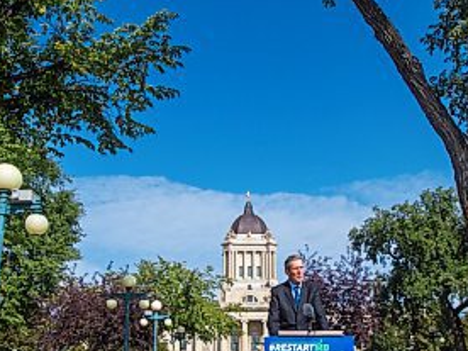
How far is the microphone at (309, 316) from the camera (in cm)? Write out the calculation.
Opposite edges: (307, 303), (311, 330)
Actual span across the view ≈ 28.4 cm
Apparent span = √((311 − 307)² + (330 − 303)²) = 27 px
Focal length ≈ 540 px
Distance from the camera = focal length × actual span ÷ apparent span = 540 × 28.4 ÷ 27 = 568.0 cm
